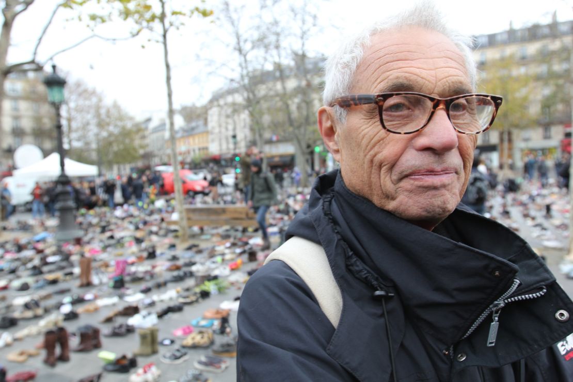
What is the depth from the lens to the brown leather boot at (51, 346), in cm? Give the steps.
Edge pixels: (50, 329), (50, 366)
True size across the line of sight: about 39.2 cm
Size in the image = 366 - 329 = 37 px
Focal length: about 380 px
Depth = focal length * true size / size in the image = 380 * 39.2 / 37 = 402.6 cm
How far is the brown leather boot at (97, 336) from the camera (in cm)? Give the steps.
Edge pixels: (95, 326), (97, 349)
True size across the line of sight: about 25.7 cm
Size in the image = sqrt((97 - 95)^2 + (349 - 326)^2) = 23 px
Depth = focal length * true size / size in the image = 380 * 25.7 / 23 = 424.6 cm
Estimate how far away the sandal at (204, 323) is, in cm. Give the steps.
Edge pixels: (191, 322), (214, 323)
True size across the line of sight: about 29.9 cm
Size in the image = sqrt((214 - 191)^2 + (323 - 322)^2) = 23 px
Depth = focal length * true size / size in the image = 380 * 29.9 / 23 = 494.0 cm
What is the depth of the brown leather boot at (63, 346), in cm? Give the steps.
Edge pixels: (62, 326), (63, 361)
True size across the line of sight: about 37.5 cm
Size in the image = sqrt((63 - 62)^2 + (361 - 326)^2) = 35 px
Depth = focal length * true size / size in the image = 380 * 37.5 / 35 = 407.1 cm
